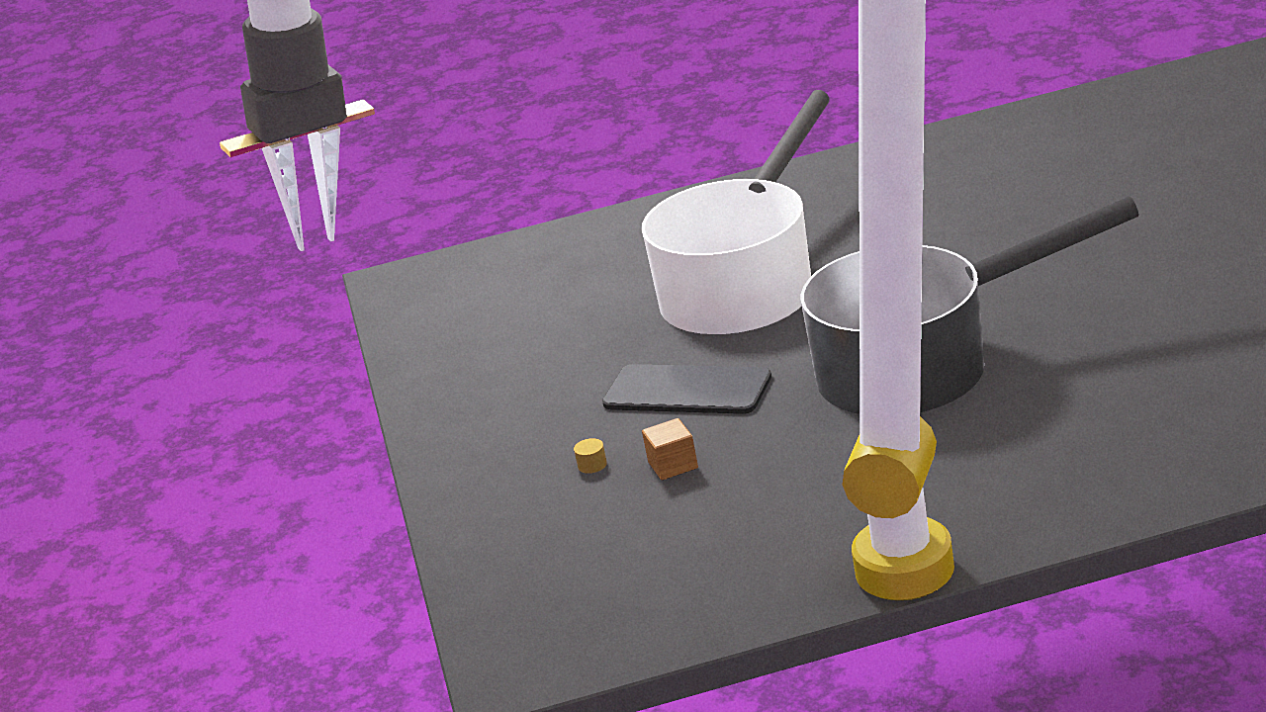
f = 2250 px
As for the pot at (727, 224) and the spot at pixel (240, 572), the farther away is the spot at pixel (240, 572).
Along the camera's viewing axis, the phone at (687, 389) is two hundred twenty-three centimetres out.
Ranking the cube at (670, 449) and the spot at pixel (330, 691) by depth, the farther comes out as the spot at pixel (330, 691).
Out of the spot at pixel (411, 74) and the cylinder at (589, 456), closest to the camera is the cylinder at (589, 456).
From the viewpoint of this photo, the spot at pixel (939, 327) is two hundred ten centimetres away.
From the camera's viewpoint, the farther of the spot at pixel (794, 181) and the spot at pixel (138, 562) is the spot at pixel (138, 562).
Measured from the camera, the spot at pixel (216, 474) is three hundred eighty-three centimetres away.
